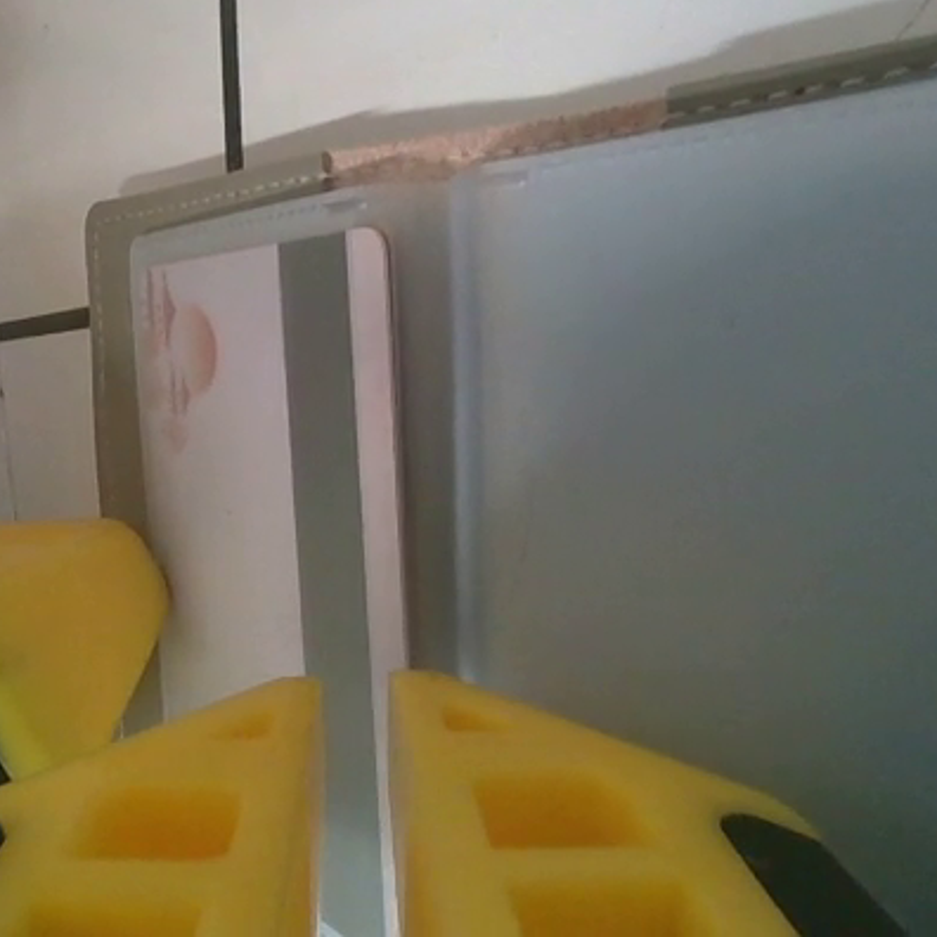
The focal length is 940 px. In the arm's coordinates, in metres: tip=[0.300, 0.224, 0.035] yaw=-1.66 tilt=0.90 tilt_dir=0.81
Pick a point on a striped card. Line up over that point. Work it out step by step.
Striped card: at (339, 488)
Spot straight below the gripper: (444, 694)
Error right in the picture ≈ -0.014 m
Error up in the picture ≈ 0.022 m
Picture right, in the arm's axes = (cos(yaw), sin(yaw)) = (cos(-1.66), sin(-1.66)) = (-0.089, -0.996)
Picture up, in the arm's axes = (-sin(yaw), cos(yaw)) = (0.996, -0.089)
Move = error right · picture right + error up · picture up = -0.014 · (-0.089, -0.996) + 0.022 · (0.996, -0.089) = (0.023, 0.012) m
New position = tip + move = (0.300, 0.224) + (0.023, 0.012) = (0.323, 0.236) m
Length of the move = √(0.023² + 0.012²) = 0.026 m
Lined up to begin with (within 0.02 m)? 0.026 ≥ 0.02, so no
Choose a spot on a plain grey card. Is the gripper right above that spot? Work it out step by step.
Plain grey card: at (765, 464)
Spot straight below the gripper: (444, 694)
Error right in the picture ≈ 0.036 m
Error up in the picture ≈ 0.026 m
Picture right, in the arm's axes = (cos(yaw), sin(yaw)) = (cos(-1.66), sin(-1.66)) = (-0.089, -0.996)
Picture up, in the arm's axes = (-sin(yaw), cos(yaw)) = (0.996, -0.089)
Move = error right · picture right + error up · picture up = 0.036 · (-0.089, -0.996) + 0.026 · (0.996, -0.089) = (0.023, -0.038) m
New position = tip + move = (0.300, 0.224) + (0.023, -0.038) = (0.323, 0.186) m
Length of the move = √(0.023² + (-0.038)²) = 0.044 m
Lined up (within 0.02 m)? 0.044 ≥ 0.02, so no
